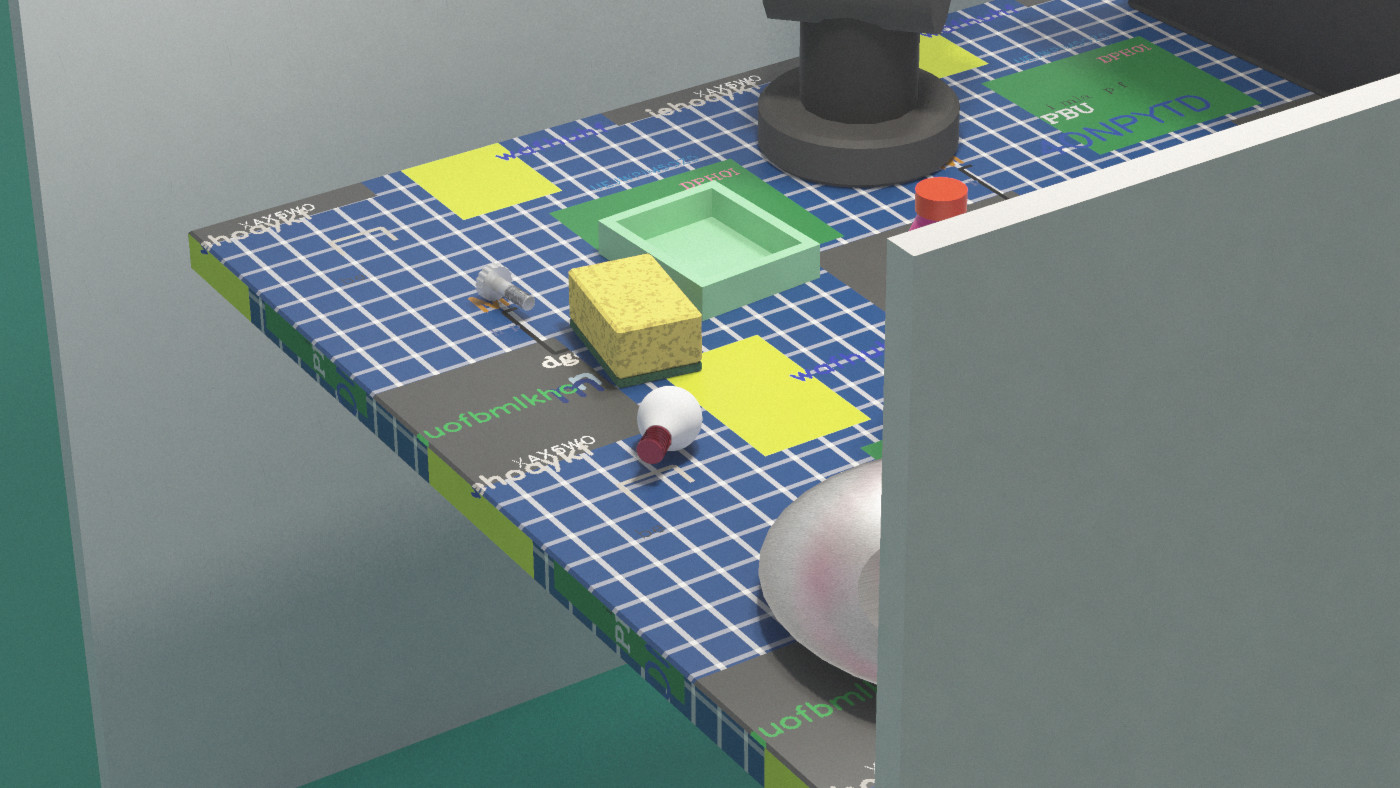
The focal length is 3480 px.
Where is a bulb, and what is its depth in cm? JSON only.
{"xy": [667, 422], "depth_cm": 201.0}
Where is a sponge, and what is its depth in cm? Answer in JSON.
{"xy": [635, 320], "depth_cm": 208.8}
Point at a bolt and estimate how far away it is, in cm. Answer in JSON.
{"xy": [501, 286], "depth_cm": 217.9}
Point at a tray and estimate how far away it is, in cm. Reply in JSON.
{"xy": [714, 247], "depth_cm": 224.7}
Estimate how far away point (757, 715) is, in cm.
181.0
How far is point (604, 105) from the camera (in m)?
2.73
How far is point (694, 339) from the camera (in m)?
2.10
